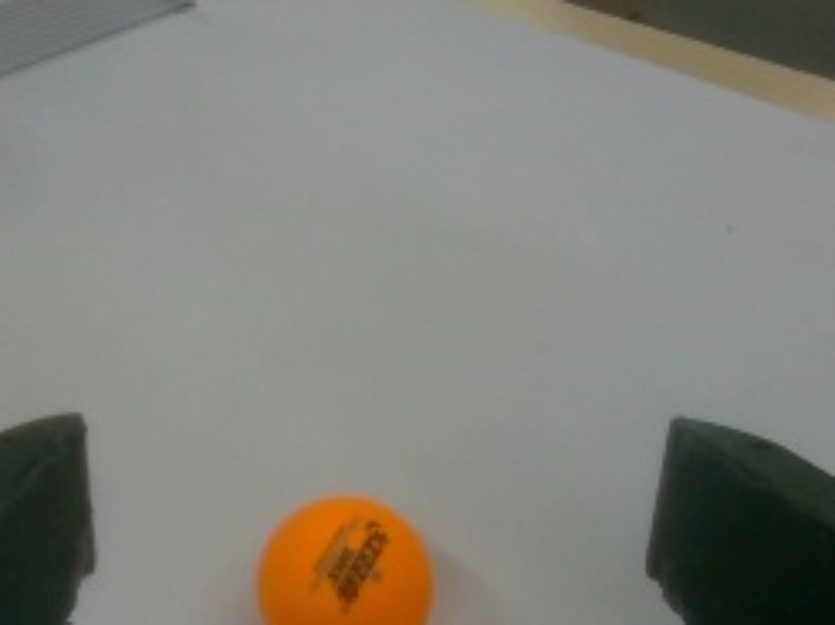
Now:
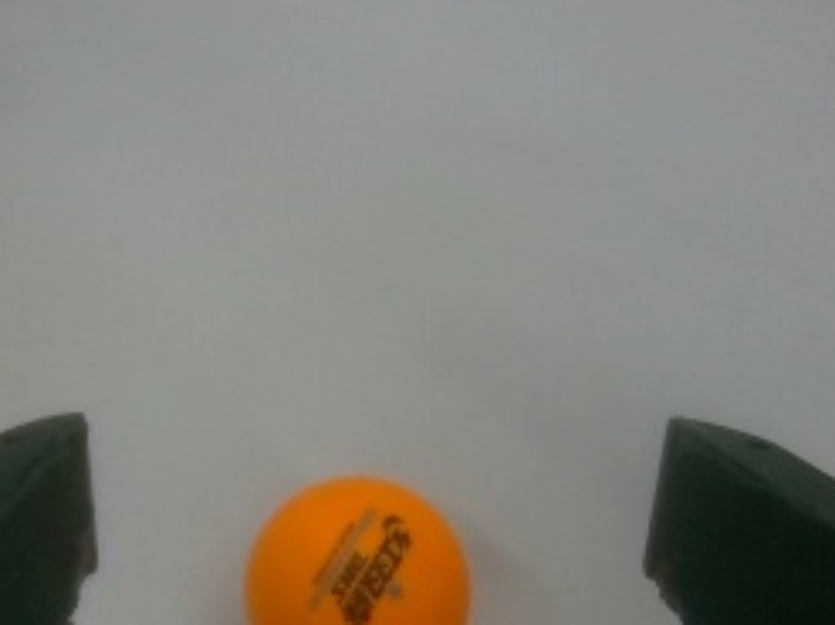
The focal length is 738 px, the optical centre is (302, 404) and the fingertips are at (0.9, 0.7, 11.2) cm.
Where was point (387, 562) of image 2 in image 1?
[369, 554]
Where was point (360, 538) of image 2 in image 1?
[349, 537]
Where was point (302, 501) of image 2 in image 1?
[302, 511]
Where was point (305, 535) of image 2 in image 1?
[306, 536]
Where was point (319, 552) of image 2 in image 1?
[318, 547]
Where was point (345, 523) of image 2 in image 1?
[337, 526]
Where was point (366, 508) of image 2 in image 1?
[354, 515]
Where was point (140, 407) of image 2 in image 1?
[149, 440]
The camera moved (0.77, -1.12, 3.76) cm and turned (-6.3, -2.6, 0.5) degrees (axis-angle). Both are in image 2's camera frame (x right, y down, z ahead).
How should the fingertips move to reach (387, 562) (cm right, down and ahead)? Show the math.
In image 1: (369, 554)
Lens distortion: small
With the camera's turn undone = (369, 554) rotated by (6.3, 2.6, -0.5) degrees = (403, 471)
Disparity in y = 471 - 562 = -91 px
Pixels from centre = 471 - 404 = 67 px
Depth = (focal length × move down - pixels from centre × move ahead) / disparity = (738 × (-1.12) - 67 × 3.76) / (-91) = (-826.56 - 251.92) / (-91) = -1078.48 / (-91) = 11.9 cm
Right of the camera = (x - centre x) × depth / focal length = (387 - 302) × 11.9 / 738 = 1.4 cm
Down from the camera = (y - centre y) × depth / focal length = (562 - 404) × 11.9 / 738 = 2.5 cm
Offset = (right, down, depth) - fingertips = (1.4, 2.5, 11.9) - (0.9, 0.7, 11.2) = (0.5, 1.8, 0.7) cm
Between the fingers? no
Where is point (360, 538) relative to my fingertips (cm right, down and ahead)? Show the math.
In image 1: (349, 537)
Lens distortion: small
With the camera's turn undone = (349, 537) rotated by (6.3, 2.6, -0.5) degrees = (383, 454)
Disparity in y = 454 - 538 = -84 px
Pixels from centre = 454 - 404 = 50 px
Depth = (focal length × move down - pixels from centre × move ahead) / disparity = (738 × (-1.12) - 50 × 3.76) / (-84) = (-826.56 - 188) / (-84) = -1014.56 / (-84) = 12.1 cm
Right of the camera = (x - centre x) × depth / focal length = (360 - 302) × 12.1 / 738 = 1.0 cm
Down from the camera = (y - centre y) × depth / focal length = (538 - 404) × 12.1 / 738 = 2.2 cm
Offset = (right, down, depth) - fingertips = (1.0, 2.2, 12.1) - (0.9, 0.7, 11.2) = (0.1, 1.5, 0.9) cm
Between the fingers? maybe
